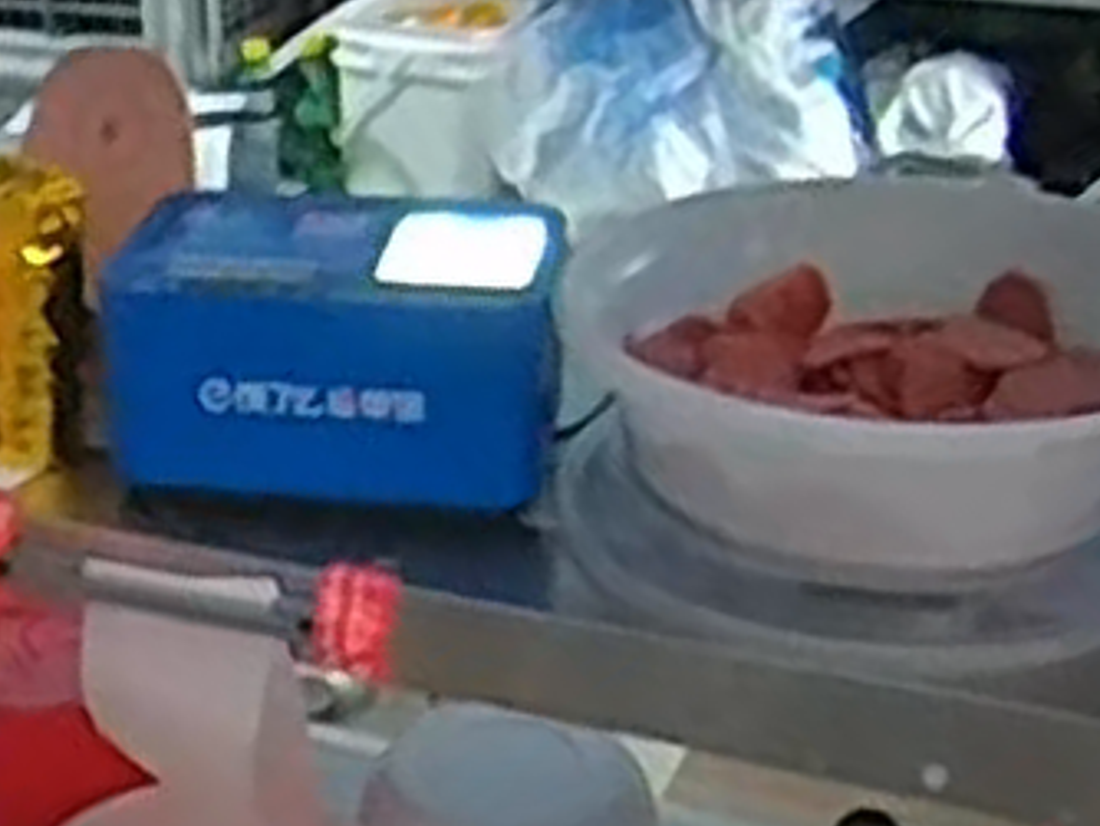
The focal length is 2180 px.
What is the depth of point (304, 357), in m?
0.815
